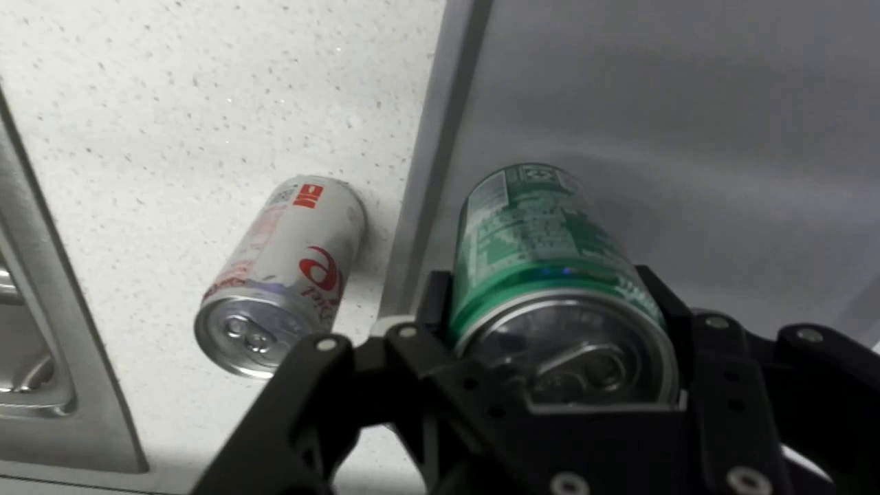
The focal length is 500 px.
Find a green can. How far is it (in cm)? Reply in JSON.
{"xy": [557, 318], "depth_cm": 12.4}
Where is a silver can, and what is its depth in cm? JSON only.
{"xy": [273, 296], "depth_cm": 20.3}
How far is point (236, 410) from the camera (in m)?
0.413
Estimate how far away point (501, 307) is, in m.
0.124
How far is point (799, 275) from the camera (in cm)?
30.2
